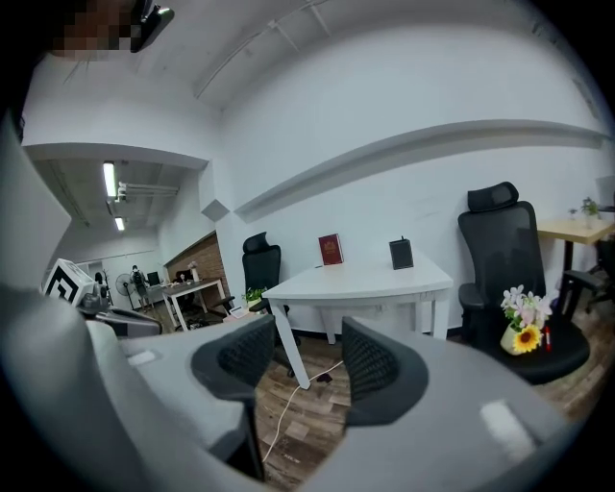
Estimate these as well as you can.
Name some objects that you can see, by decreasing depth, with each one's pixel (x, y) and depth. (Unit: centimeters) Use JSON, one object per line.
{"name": "black office chair", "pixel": [185, 302], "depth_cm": 252.7}
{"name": "black office chair", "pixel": [260, 260], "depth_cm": 129.0}
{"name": "green potted plant", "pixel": [253, 297], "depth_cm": 113.6}
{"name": "red book", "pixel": [332, 254], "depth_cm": 107.3}
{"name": "wooden desk", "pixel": [349, 283], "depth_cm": 56.7}

